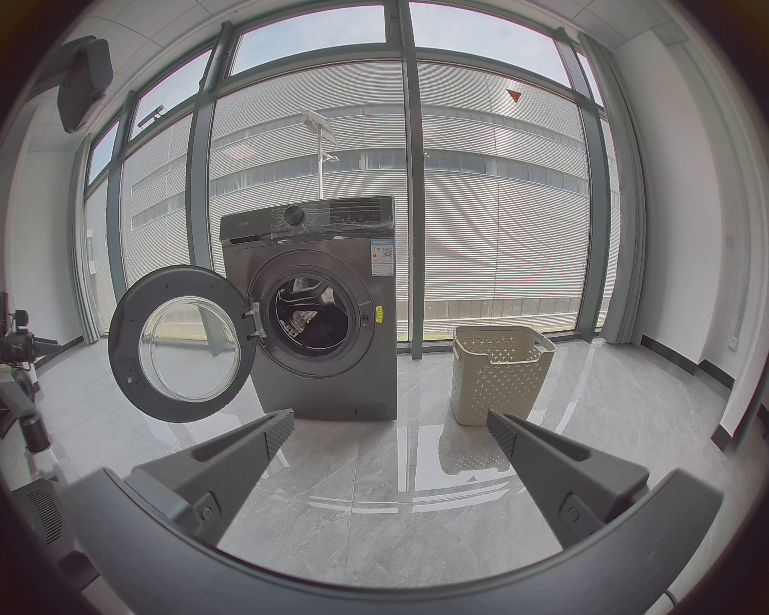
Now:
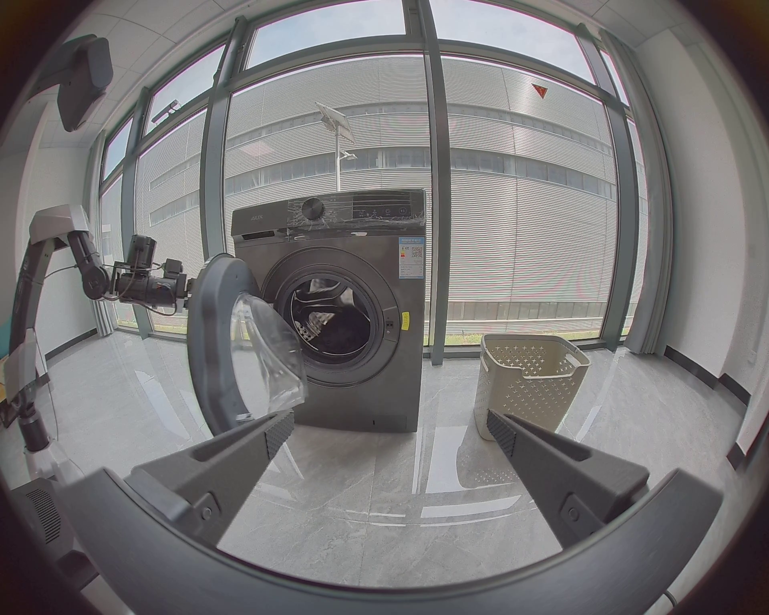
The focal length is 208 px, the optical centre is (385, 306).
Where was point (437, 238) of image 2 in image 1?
[412, 238]
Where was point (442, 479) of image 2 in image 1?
[423, 462]
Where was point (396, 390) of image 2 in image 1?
[374, 379]
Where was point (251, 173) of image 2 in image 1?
[234, 175]
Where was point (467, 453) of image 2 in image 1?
[444, 437]
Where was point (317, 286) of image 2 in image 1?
[300, 286]
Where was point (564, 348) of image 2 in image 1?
[532, 337]
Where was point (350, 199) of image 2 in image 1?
[327, 206]
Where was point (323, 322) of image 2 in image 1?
[307, 320]
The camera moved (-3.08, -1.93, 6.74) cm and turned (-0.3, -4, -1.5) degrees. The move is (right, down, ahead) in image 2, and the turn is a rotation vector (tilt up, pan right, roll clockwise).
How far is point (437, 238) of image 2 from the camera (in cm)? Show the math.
In image 1: (412, 238)
Lens distortion: small
Without the rotation = (412, 238) rotated by (0.3, 4, 1.5) degrees = (429, 237)
Shift in x = 429 - 437 = -8 px, too small to triangulate
Estimated depth ≈ 101.4 cm
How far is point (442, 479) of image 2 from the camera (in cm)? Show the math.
In image 1: (423, 462)
Lens distortion: too large to triangulate
Estimated depth ≈ 53.7 cm
